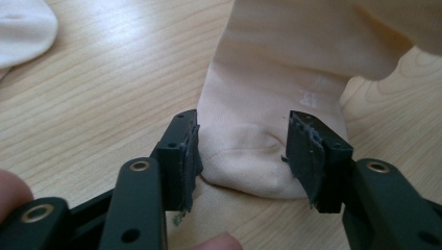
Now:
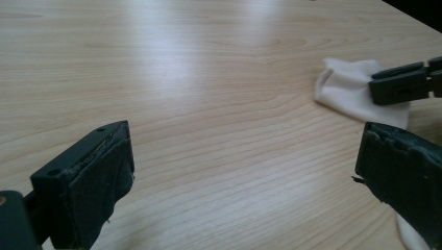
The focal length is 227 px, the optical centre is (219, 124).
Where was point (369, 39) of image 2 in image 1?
out of view
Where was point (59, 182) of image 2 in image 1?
on the gripper
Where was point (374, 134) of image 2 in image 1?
on the gripper
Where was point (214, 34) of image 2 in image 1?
out of view
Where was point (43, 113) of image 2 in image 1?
out of view
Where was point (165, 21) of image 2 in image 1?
out of view
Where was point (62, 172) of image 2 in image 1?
on the gripper
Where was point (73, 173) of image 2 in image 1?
on the gripper
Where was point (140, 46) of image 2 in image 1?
out of view
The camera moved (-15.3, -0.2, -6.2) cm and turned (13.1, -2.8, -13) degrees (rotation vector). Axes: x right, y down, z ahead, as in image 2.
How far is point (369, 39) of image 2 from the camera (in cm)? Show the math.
Match in image 1: out of view, so can't triangulate
Estimated depth ≈ 36.0 cm
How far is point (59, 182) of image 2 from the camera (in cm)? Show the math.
Match in image 1: it moves with the camera, so can't triangulate
Estimated depth ≈ 5.2 cm
